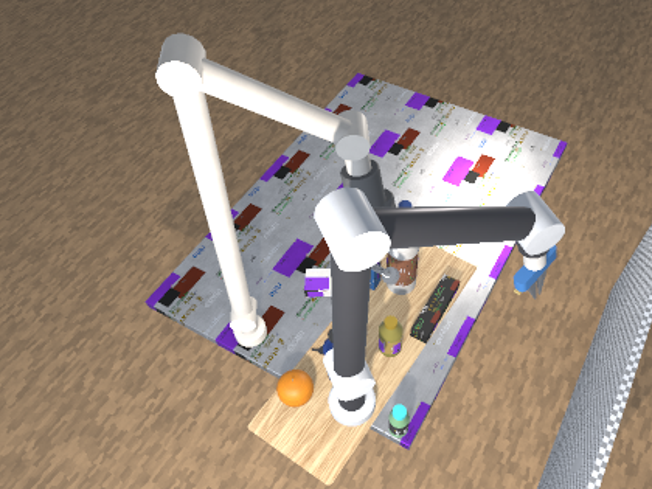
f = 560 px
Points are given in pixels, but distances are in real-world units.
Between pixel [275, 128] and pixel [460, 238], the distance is 2.05 m.
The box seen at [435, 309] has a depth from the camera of 1.34 m.
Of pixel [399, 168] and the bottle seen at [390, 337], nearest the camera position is the bottle seen at [390, 337].
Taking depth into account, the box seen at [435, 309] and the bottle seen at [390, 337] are 0.16 m apart.
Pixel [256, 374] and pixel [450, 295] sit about 0.89 m from each other.
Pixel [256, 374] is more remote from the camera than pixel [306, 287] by 0.55 m.
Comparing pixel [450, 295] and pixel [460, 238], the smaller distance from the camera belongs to pixel [460, 238].
